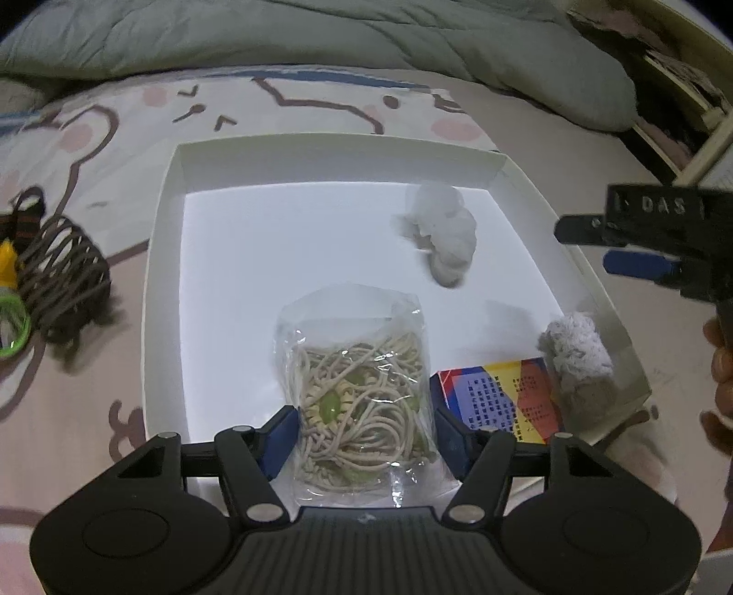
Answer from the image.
Given pixel <507, 215> and pixel <241, 299>, the farther one from the lens is pixel <507, 215>.
The depth of the patterned sheet at <115, 137> is 24 cm.
From the camera's viewpoint, the farther of pixel <460, 332> and pixel <161, 200> is pixel <460, 332>.
The depth of pixel <277, 81> minus the depth of the white box at <320, 160> comes out to 7 cm.
In the comparison between pixel <163, 352> and pixel <276, 248>, the closer to the camera is pixel <163, 352>.
Measured point to point, pixel <241, 299> and the white box at <320, 160> are 14 cm apart.
